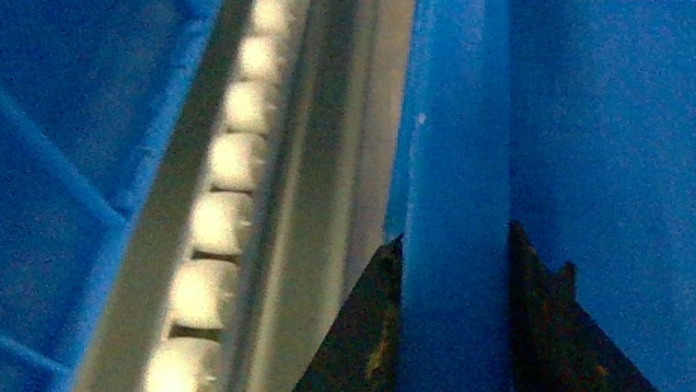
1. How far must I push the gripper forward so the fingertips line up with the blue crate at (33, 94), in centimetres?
12.1 centimetres
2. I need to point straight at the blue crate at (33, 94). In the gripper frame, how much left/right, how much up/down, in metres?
0.141 metres to the left / 0.031 metres down
